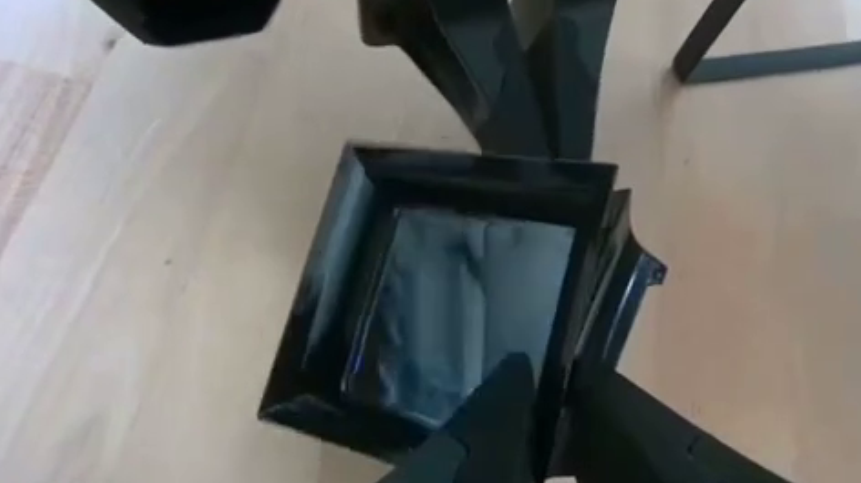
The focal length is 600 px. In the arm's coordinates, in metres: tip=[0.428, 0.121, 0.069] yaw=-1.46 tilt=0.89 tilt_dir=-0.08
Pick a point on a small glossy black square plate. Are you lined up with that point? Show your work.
Small glossy black square plate: at (442, 312)
Spot straight below the gripper: (549, 395)
Gap right in the picture: about -0.020 m
Gap up in the picture: about 0.017 m
Picture right, in the arm's axes = (cos(yaw), sin(yaw)) = (cos(-1.46), sin(-1.46)) = (0.111, -0.994)
Picture up, in the arm's axes = (-sin(yaw), cos(yaw)) = (0.994, 0.111)
Move = gap right * picture right + gap up * picture up = -0.020 * (0.111, -0.994) + 0.017 * (0.994, 0.111) = (0.015, 0.022) m
Target = tip + move = (0.428, 0.121) + (0.015, 0.022) = (0.443, 0.143) m
Distance to move = sqrt(0.015^2 + 0.022^2) = 0.027 m
Lined up (within 0.02 m)? 0.027 >= 0.02, so no
